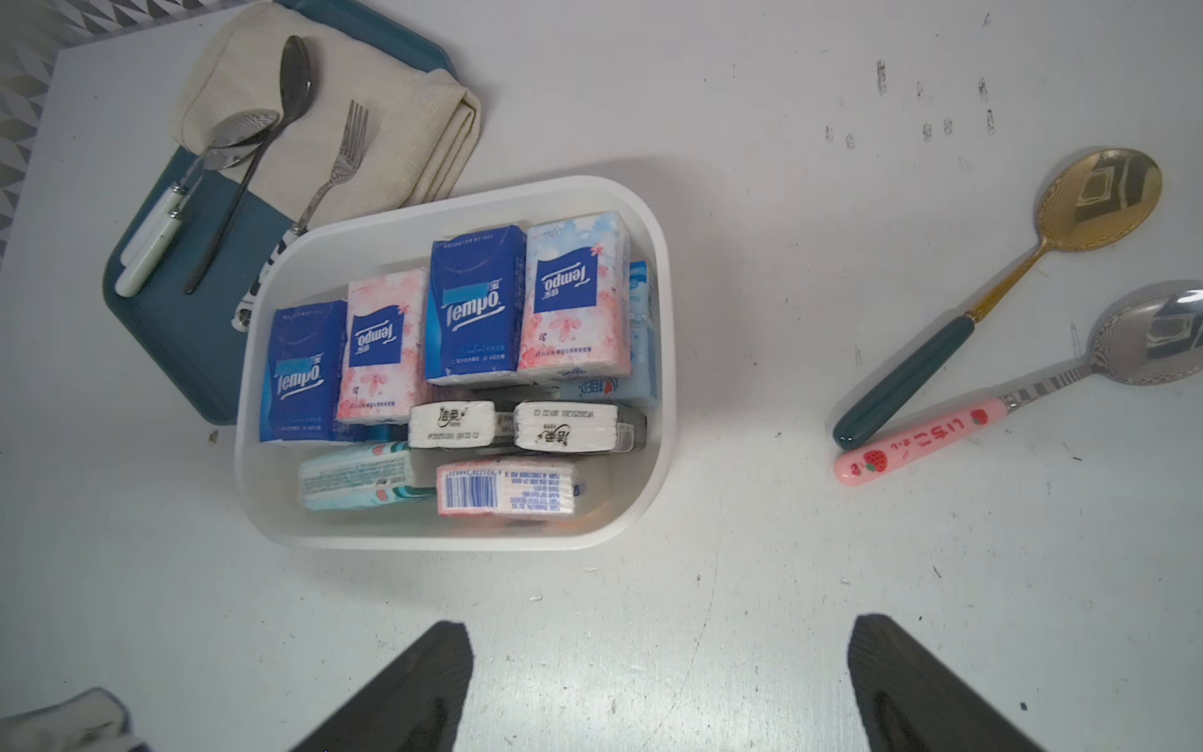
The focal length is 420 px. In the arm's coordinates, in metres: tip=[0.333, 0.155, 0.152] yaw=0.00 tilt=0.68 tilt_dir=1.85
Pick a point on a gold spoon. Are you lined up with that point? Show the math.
Gold spoon: at (1100, 195)
Going straight down, the gripper lands at: (691, 538)
Offset right in the image ~ 0.201 m
Offset up in the image ~ 0.159 m
Image right, in the arm's axes = (cos(yaw), sin(yaw)) = (cos(0.00), sin(0.00)) = (1.000, 0.000)
Image up, in the arm's axes = (-sin(yaw), cos(yaw)) = (0.000, 1.000)
Move = offset right * image right + offset up * image up = 0.201 * (1.000, 0.000) + 0.159 * (0.000, 1.000) = (0.201, 0.159) m
Goal = tip + move = (0.333, 0.155) + (0.201, 0.159) = (0.534, 0.314) m
Length of the move = sqrt(0.201**2 + 0.159**2) = 0.256 m
Lined up (within 0.02 m)? 0.256 >= 0.02, so no
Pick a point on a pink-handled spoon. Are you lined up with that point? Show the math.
Pink-handled spoon: at (925, 442)
Going straight down, the gripper lands at: (691, 538)
Offset right in the image ~ 0.115 m
Offset up in the image ~ 0.048 m
Image right, in the arm's axes = (cos(yaw), sin(yaw)) = (cos(0.00), sin(0.00)) = (1.000, 0.000)
Image up, in the arm's axes = (-sin(yaw), cos(yaw)) = (0.000, 1.000)
Move = offset right * image right + offset up * image up = 0.115 * (1.000, 0.000) + 0.048 * (0.000, 1.000) = (0.115, 0.048) m
Goal = tip + move = (0.333, 0.155) + (0.115, 0.048) = (0.448, 0.203) m
Length of the move = sqrt(0.115**2 + 0.048**2) = 0.125 m
Lined up (within 0.02 m)? 0.125 >= 0.02, so no
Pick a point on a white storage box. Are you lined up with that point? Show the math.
White storage box: at (663, 273)
Going straight down, the gripper lands at: (691, 538)
Offset right in the image ~ -0.005 m
Offset up in the image ~ 0.115 m
Image right, in the arm's axes = (cos(yaw), sin(yaw)) = (cos(0.00), sin(0.00)) = (1.000, 0.000)
Image up, in the arm's axes = (-sin(yaw), cos(yaw)) = (0.000, 1.000)
Move = offset right * image right + offset up * image up = -0.005 * (1.000, 0.000) + 0.115 * (0.000, 1.000) = (-0.005, 0.115) m
Goal = tip + move = (0.333, 0.155) + (-0.005, 0.115) = (0.328, 0.270) m
Length of the move = sqrt((-0.005)**2 + 0.115**2) = 0.115 m
Lined up (within 0.02 m)? 0.115 >= 0.02, so no
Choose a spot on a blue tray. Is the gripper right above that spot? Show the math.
Blue tray: at (176, 339)
Going straight down, the gripper lands at: (691, 538)
Offset right in the image ~ -0.408 m
Offset up in the image ~ 0.129 m
Image right, in the arm's axes = (cos(yaw), sin(yaw)) = (cos(0.00), sin(0.00)) = (1.000, 0.000)
Image up, in the arm's axes = (-sin(yaw), cos(yaw)) = (0.000, 1.000)
Move = offset right * image right + offset up * image up = -0.408 * (1.000, 0.000) + 0.129 * (0.000, 1.000) = (-0.408, 0.129) m
Goal = tip + move = (0.333, 0.155) + (-0.408, 0.129) = (-0.075, 0.284) m
Length of the move = sqrt((-0.408)**2 + 0.129**2) = 0.428 m
Lined up (within 0.02 m)? 0.428 >= 0.02, so no
